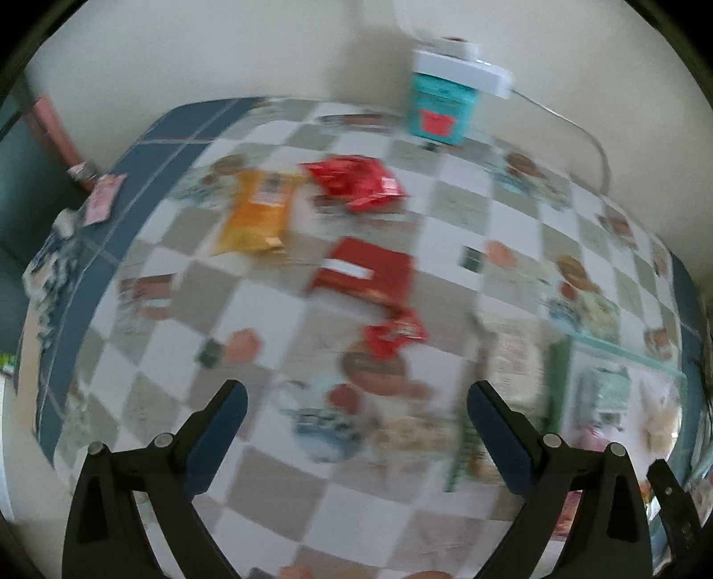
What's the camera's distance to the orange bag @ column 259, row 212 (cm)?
20.3 cm
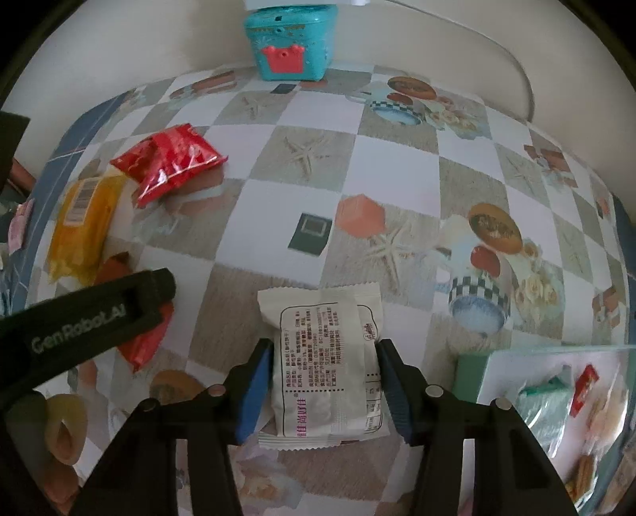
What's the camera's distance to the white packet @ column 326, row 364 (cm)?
9.9 cm
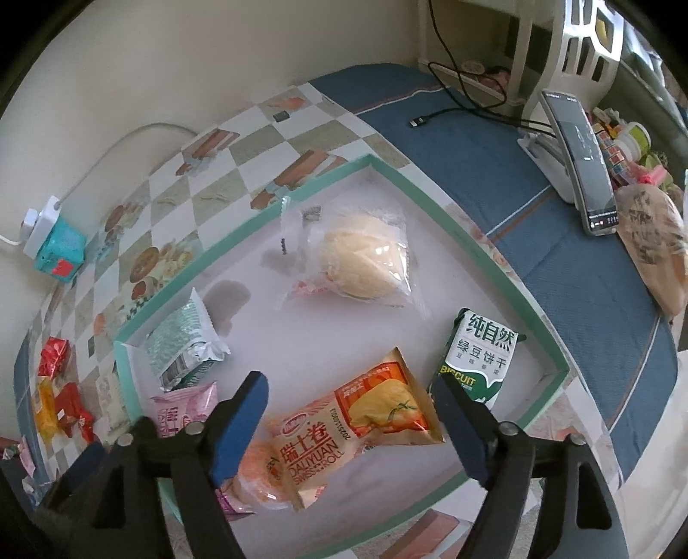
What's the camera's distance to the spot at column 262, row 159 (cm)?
25.2 cm
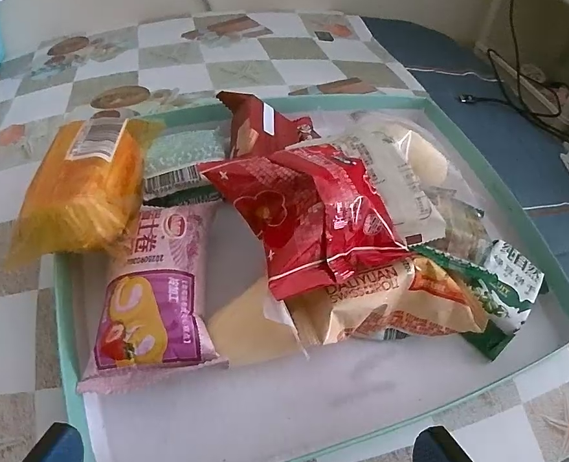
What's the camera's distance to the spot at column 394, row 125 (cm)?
24.4 cm
